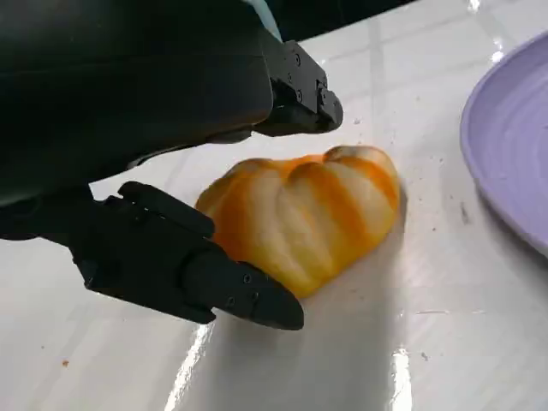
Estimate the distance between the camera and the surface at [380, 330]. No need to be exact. 0.14 m
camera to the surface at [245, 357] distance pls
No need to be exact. 0.16 m
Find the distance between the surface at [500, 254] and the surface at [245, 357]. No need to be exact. 0.12 m
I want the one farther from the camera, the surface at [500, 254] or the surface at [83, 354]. the surface at [83, 354]
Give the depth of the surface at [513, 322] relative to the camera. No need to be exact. 0.12 m
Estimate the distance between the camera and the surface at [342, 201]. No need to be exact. 0.15 m
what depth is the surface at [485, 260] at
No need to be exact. 0.14 m
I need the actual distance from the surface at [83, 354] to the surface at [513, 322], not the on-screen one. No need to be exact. 0.23 m
